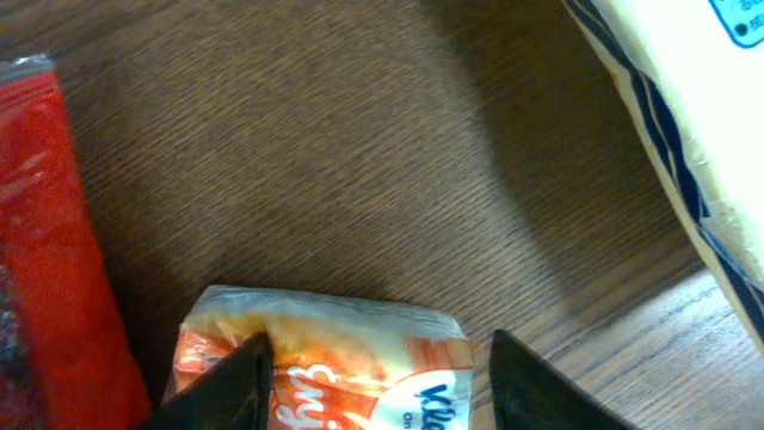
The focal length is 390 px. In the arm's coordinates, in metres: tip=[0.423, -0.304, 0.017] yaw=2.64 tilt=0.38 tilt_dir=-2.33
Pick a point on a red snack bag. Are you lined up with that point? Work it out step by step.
Red snack bag: at (73, 387)
Spot straight below the gripper: (379, 352)
Offset right in the image ≈ -0.078 m
Offset up in the image ≈ -0.012 m
Image right, in the arm's axes = (cos(yaw), sin(yaw)) = (cos(2.64), sin(2.64)) = (-0.877, 0.481)
Image up, in the arm's axes = (-sin(yaw), cos(yaw)) = (-0.481, -0.877)
Move = offset right × image right + offset up × image up = -0.078 × (-0.877, 0.481) + (-0.012) × (-0.481, -0.877) = (0.074, -0.027) m
Target = tip + move = (0.423, -0.304) + (0.074, -0.027) = (0.497, -0.331) m
Distance to move = √(0.074² + (-0.027)²) = 0.079 m
Lined up (within 0.02 m)? 0.079 ≥ 0.02, so no
